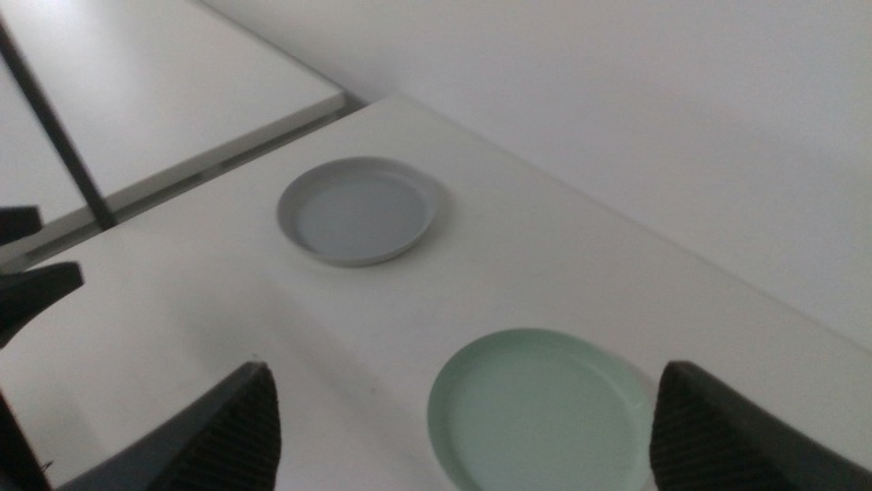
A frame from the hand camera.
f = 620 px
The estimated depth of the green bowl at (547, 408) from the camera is 0.531 m.
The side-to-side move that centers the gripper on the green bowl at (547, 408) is 0.087 m right.
